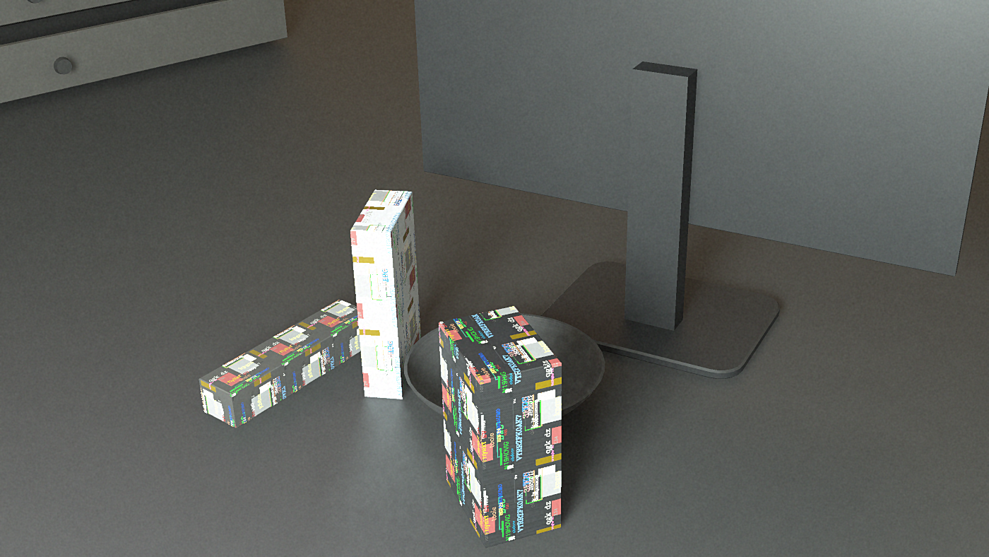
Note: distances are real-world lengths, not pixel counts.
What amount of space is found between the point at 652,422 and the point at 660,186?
229mm

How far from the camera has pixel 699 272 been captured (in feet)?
4.490

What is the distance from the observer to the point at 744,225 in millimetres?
1178

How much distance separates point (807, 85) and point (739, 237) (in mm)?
377

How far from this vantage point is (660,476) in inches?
41.07

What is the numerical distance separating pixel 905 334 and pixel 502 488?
519 millimetres

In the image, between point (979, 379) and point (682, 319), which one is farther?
point (682, 319)

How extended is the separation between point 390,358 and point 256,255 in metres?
0.362

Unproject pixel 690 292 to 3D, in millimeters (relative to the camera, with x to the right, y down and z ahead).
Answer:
(211, 16, 1307)

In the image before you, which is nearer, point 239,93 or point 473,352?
point 473,352

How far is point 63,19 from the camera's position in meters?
2.070

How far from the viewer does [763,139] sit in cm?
113.0

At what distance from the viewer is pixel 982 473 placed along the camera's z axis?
1.036 metres

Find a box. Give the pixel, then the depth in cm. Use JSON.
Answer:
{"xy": [386, 290], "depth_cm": 110.2}

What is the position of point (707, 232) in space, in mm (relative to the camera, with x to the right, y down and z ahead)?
(256, -56, 1458)

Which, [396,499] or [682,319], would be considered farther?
[682,319]

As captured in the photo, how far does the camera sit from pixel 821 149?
110.7cm

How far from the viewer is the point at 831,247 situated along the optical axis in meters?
1.143
